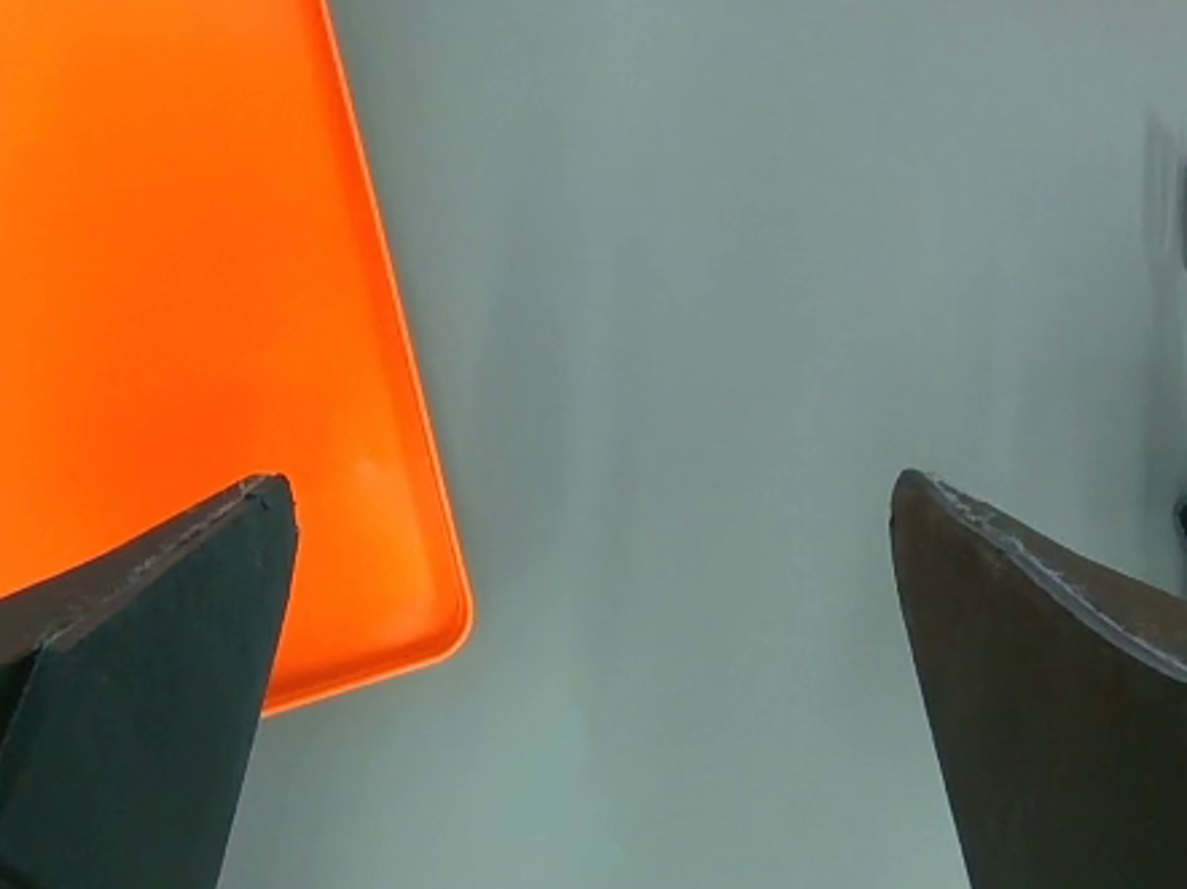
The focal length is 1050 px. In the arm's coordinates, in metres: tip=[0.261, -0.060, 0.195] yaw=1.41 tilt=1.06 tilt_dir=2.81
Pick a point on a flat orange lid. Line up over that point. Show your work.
Flat orange lid: pixel (9, 175)
Going straight down, the gripper lands at: (427, 518)
Error right in the picture ≈ -0.123 m
Error up in the picture ≈ 0.098 m
Picture right, in the arm's axes = (cos(yaw), sin(yaw)) = (cos(1.41), sin(1.41)) = (0.160, 0.987)
Picture up, in the arm's axes = (-sin(yaw), cos(yaw)) = (-0.987, 0.160)
Move = error right * picture right + error up * picture up = -0.123 * (0.160, 0.987) + 0.098 * (-0.987, 0.160) = (-0.116, -0.106) m
Target = tip + move = (0.261, -0.060) + (-0.116, -0.106) = (0.145, -0.166) m
Distance to move = sqrt((-0.116)^2 + (-0.106)^2) = 0.157 m
Already lined up (within 0.02 m)? 0.157 >= 0.02, so no
